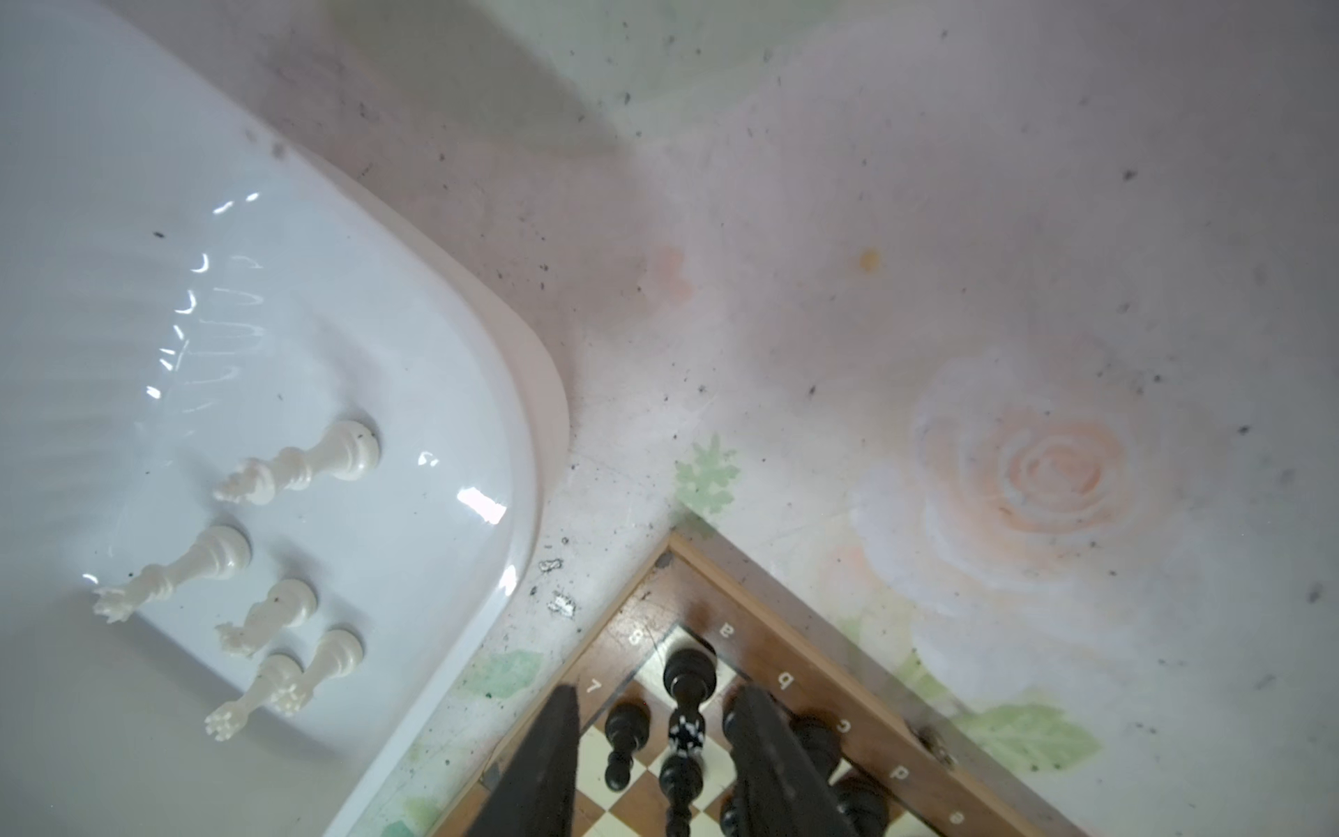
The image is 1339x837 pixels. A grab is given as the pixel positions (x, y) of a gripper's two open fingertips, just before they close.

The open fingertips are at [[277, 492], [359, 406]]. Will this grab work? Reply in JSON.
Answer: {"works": true}

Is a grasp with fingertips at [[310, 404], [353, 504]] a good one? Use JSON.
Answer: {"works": true}

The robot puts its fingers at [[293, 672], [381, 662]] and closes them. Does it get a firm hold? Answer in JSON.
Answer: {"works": true}

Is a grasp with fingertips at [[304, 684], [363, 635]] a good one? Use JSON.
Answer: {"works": true}

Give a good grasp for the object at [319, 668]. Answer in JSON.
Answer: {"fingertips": [[324, 707], [349, 613]]}

